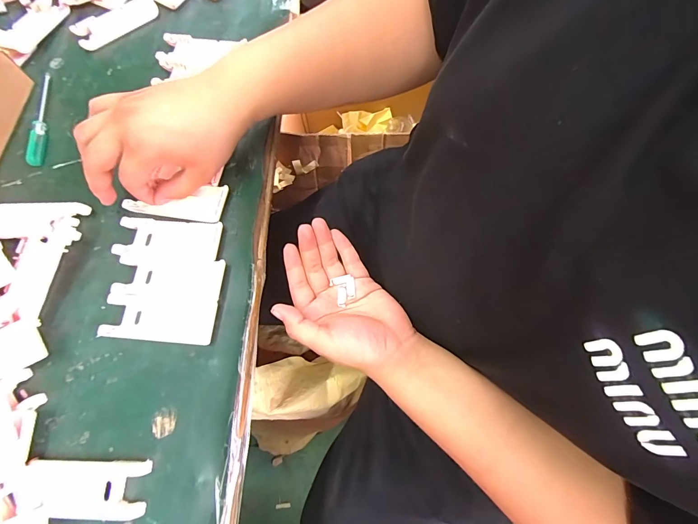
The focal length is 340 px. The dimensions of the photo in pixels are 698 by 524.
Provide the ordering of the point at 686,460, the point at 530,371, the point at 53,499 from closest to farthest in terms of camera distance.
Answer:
the point at 686,460
the point at 530,371
the point at 53,499

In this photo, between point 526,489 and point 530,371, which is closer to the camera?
point 530,371

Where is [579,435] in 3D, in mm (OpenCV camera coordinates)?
(147, 111, 217)

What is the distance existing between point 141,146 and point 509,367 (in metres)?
0.337

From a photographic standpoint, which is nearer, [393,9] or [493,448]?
[493,448]

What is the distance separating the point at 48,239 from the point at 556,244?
42.3 cm

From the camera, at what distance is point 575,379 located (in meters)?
0.203

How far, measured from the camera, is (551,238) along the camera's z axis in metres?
0.206

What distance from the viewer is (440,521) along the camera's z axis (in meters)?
0.403

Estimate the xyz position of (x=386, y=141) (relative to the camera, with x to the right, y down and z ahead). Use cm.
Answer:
(6.9, -22.2, 62.6)

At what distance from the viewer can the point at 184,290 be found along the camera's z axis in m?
0.325

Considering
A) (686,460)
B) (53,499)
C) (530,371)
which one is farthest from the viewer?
(53,499)

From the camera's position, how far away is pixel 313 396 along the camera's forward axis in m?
0.503

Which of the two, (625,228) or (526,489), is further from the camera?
(526,489)

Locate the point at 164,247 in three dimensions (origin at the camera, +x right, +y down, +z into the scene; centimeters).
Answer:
(-18.4, -1.5, 34.0)

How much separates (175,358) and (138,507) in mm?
114

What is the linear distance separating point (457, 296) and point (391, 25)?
0.851ft

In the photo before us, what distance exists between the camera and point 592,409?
0.199 meters

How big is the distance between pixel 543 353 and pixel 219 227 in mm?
292

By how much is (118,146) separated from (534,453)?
0.426 m

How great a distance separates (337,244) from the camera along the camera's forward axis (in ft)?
1.176

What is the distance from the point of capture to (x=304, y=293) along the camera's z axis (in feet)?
1.165

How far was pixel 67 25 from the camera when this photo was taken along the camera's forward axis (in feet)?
1.434
